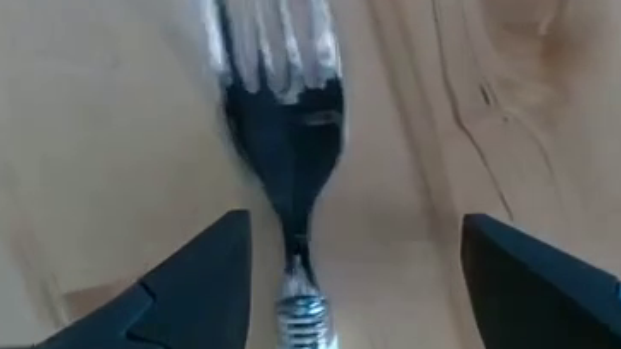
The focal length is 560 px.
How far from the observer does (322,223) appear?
0.378 ft

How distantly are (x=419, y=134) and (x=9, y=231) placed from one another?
89mm

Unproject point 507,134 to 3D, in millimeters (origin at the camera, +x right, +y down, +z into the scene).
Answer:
(38, -8, 108)

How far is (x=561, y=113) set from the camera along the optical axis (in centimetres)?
10.6

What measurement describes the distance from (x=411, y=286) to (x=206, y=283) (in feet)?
0.18

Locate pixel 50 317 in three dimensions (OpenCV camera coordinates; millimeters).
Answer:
(-58, 31, 126)

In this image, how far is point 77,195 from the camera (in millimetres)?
117

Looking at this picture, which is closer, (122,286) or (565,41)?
(565,41)

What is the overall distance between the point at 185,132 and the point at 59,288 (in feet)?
0.15

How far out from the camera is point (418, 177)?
0.11 metres

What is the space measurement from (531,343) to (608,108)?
0.168 feet

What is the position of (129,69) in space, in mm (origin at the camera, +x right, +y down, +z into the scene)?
(-36, -21, 109)

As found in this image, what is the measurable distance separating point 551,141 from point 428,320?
0.04 metres

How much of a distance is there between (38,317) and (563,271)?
10.8cm

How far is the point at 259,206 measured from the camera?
4.54 inches

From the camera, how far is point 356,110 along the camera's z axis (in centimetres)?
10.8

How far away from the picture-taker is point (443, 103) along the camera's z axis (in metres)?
0.11

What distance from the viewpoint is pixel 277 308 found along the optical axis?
116 millimetres

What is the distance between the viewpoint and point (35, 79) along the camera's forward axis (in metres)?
0.11

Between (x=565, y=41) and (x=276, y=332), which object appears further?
(x=276, y=332)
